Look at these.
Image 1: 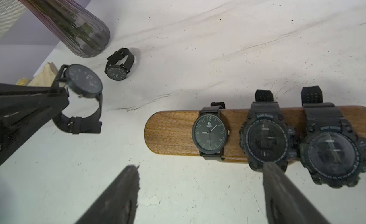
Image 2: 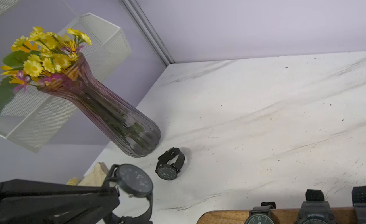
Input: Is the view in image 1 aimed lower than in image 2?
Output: yes
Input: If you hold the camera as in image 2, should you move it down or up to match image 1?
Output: down
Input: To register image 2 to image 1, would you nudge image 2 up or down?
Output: up
